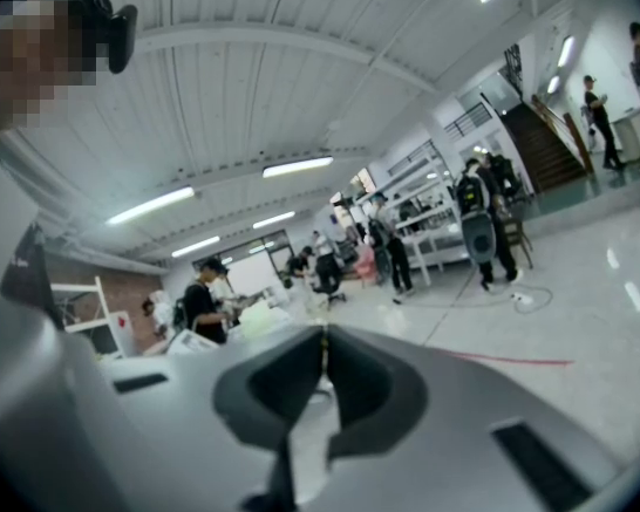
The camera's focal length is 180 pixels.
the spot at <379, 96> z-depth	194 cm
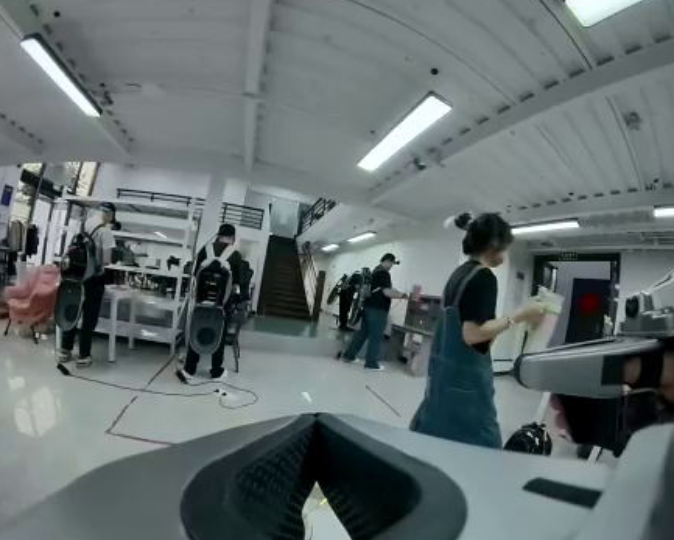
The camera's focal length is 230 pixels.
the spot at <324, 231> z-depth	528 cm
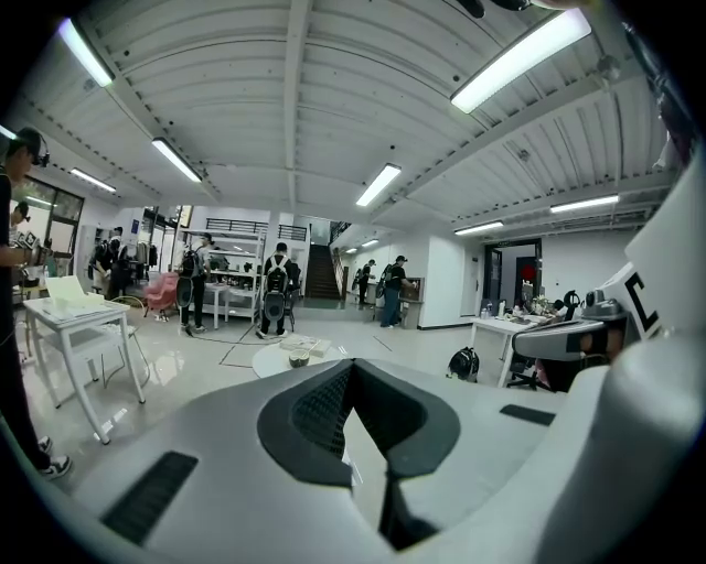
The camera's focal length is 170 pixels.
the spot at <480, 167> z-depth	179 cm
